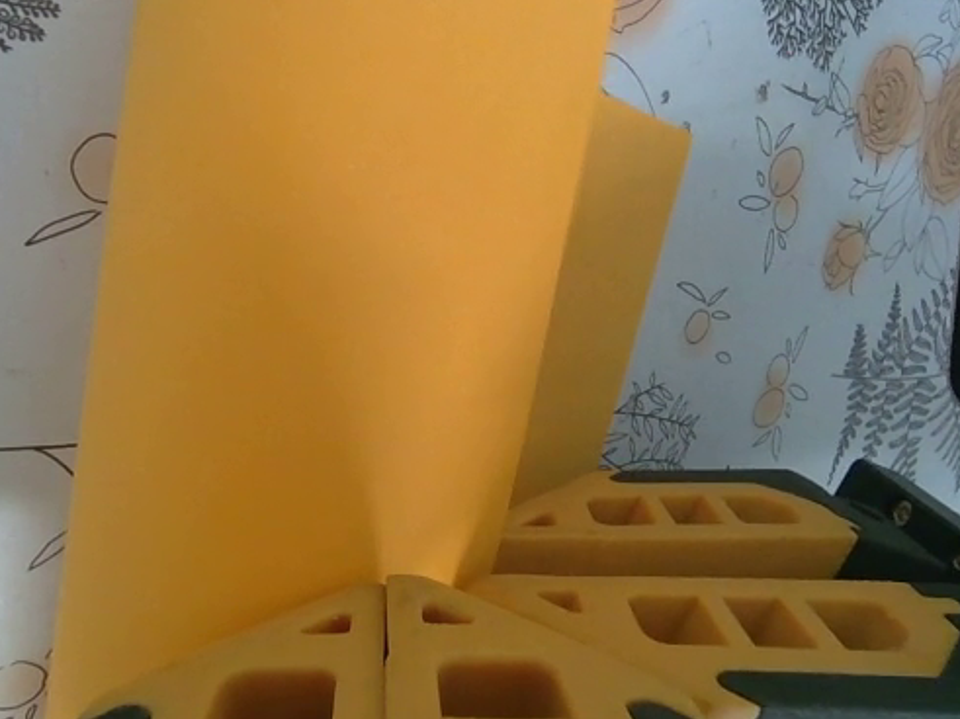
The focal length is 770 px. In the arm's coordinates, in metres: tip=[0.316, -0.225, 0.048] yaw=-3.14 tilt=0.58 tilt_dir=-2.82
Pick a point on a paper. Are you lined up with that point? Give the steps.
Paper: at (368, 53)
Going straight down, the gripper lands at: (359, 592)
Offset right in the image ≈ 0.004 m
Offset up in the image ≈ 0.066 m
Image right, in the arm's axes = (cos(yaw), sin(yaw)) = (cos(-3.14), sin(-3.14)) = (-1.000, -0.002)
Image up, in the arm's axes = (-sin(yaw), cos(yaw)) = (0.002, -1.000)
Move = offset right × image right + offset up × image up = 0.004 × (-1.000, -0.002) + 0.066 × (0.002, -1.000) = (-0.004, -0.066) m
Goal = tip + move = (0.316, -0.225) + (-0.004, -0.066) = (0.312, -0.291) m
Length of the move = √((-0.004)² + (-0.066)²) = 0.066 m
Lined up (within 0.02 m)? 0.066 ≥ 0.02, so no
